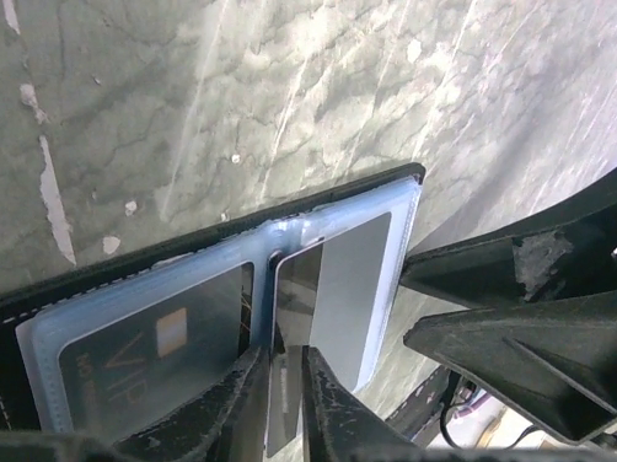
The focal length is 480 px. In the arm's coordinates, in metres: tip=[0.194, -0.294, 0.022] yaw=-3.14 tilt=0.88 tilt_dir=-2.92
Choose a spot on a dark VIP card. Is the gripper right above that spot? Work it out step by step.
Dark VIP card: pixel (150, 364)
Spot straight below the gripper: (287, 345)
Error right in the picture ≈ -0.044 m
Error up in the picture ≈ 0.026 m, ignoring height (the point only appears below the landing spot because of the viewpoint)
Picture right, in the arm's axes = (cos(yaw), sin(yaw)) = (cos(-3.14), sin(-3.14)) = (-1.000, -0.002)
Picture up, in the arm's axes = (-sin(yaw), cos(yaw)) = (0.002, -1.000)
Move = error right × picture right + error up × picture up = -0.044 × (-1.000, -0.002) + 0.026 × (0.002, -1.000) = (0.044, -0.026) m
Goal = tip + move = (0.194, -0.294) + (0.044, -0.026) = (0.238, -0.320) m
Distance to move = √(0.044² + (-0.026)²) = 0.051 m
Lined up (within 0.02 m)? 0.051 ≥ 0.02, so no
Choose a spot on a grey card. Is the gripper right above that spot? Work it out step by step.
Grey card: pixel (341, 295)
Spot straight below the gripper: (287, 345)
Error right in the picture ≈ 0.027 m
Error up in the picture ≈ 0.004 m
Picture right, in the arm's axes = (cos(yaw), sin(yaw)) = (cos(-3.14), sin(-3.14)) = (-1.000, -0.002)
Picture up, in the arm's axes = (-sin(yaw), cos(yaw)) = (0.002, -1.000)
Move = error right × picture right + error up × picture up = 0.027 × (-1.000, -0.002) + 0.004 × (0.002, -1.000) = (-0.027, -0.004) m
Goal = tip + move = (0.194, -0.294) + (-0.027, -0.004) = (0.167, -0.298) m
Distance to move = √((-0.027)² + (-0.004)²) = 0.027 m
Lined up (within 0.02 m)? 0.027 ≥ 0.02, so no
